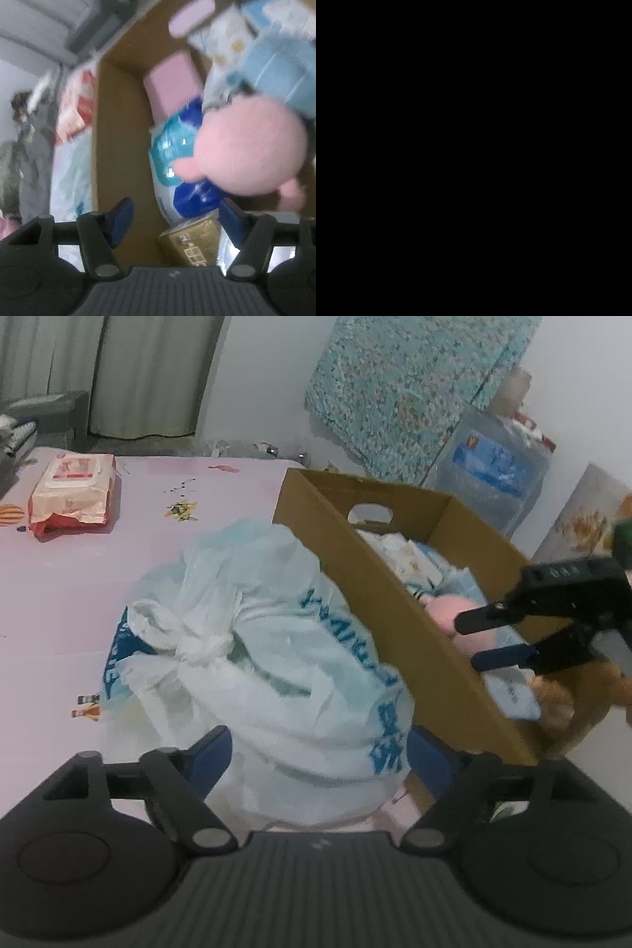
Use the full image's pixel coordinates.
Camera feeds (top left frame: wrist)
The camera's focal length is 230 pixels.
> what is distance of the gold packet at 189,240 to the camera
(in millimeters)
Its depth is about 204 millimeters.
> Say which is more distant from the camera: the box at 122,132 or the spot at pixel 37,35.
The spot at pixel 37,35 is deeper.
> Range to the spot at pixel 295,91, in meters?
About 0.154 meters from the camera.
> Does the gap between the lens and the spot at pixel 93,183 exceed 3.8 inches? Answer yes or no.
yes
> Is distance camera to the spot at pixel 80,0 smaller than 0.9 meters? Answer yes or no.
no
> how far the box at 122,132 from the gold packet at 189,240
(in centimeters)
About 14.5 centimeters.
